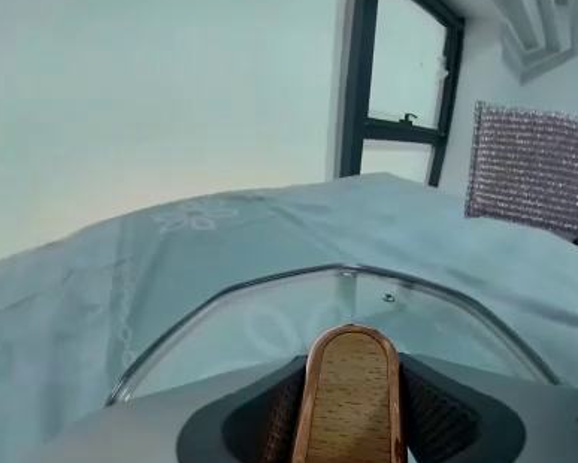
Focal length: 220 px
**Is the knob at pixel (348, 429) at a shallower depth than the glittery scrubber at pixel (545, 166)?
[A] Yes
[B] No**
[A] Yes

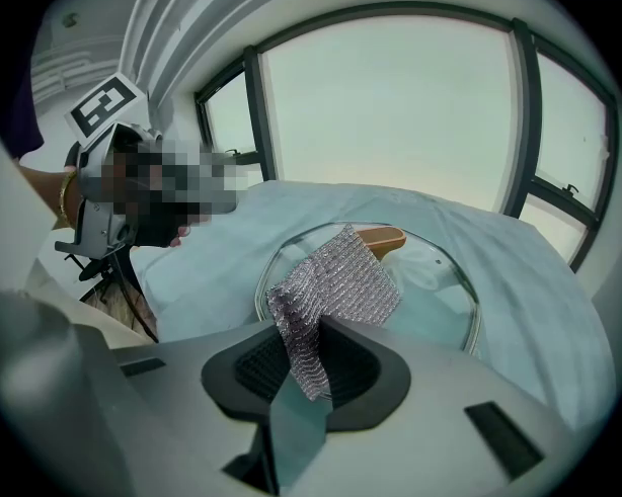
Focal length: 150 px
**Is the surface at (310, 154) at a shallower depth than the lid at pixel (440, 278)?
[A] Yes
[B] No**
[B] No

